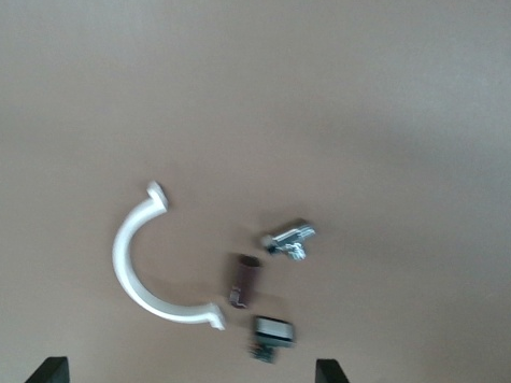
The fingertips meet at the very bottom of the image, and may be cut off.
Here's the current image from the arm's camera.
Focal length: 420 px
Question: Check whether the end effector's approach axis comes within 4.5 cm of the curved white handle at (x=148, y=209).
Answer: no

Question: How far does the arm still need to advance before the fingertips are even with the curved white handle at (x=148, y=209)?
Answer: Close to 12.8 in.

